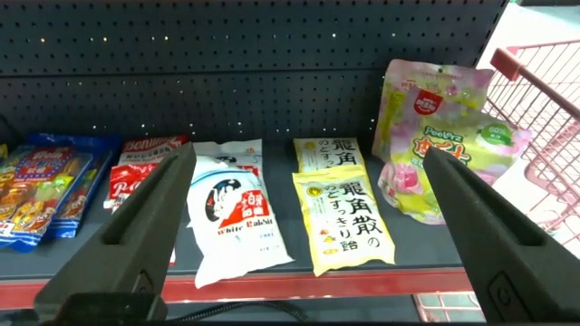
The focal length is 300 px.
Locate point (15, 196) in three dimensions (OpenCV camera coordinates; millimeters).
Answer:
(-431, 44, 473)

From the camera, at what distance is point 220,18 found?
1.476 ft

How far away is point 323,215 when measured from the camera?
18.52 inches

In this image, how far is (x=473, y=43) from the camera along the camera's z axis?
49.3cm

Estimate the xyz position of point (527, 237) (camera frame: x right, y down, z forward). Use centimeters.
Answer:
(6.9, 2.0, 8.6)

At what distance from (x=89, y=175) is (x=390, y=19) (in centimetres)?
56.9

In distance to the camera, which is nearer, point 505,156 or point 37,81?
point 505,156

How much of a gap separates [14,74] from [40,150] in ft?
0.433

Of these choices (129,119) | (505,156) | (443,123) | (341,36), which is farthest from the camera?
(129,119)

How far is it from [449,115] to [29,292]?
0.636 meters

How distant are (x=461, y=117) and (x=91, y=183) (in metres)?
0.602

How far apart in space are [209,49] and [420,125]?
34.7cm

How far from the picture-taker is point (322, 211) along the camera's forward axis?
0.474m

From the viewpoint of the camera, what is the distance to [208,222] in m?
0.450

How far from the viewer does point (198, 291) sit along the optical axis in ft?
1.386

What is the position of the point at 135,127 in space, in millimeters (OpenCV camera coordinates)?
(-297, -81, 581)

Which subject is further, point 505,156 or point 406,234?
point 406,234

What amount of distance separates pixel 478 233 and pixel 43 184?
61.0 cm

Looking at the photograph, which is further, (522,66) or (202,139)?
(202,139)

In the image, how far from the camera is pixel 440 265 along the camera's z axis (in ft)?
1.452

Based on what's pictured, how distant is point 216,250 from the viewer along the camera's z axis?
1.355 ft

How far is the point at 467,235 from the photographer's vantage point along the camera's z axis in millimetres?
102

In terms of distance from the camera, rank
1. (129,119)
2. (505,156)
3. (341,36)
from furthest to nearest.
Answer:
1. (129,119)
2. (341,36)
3. (505,156)
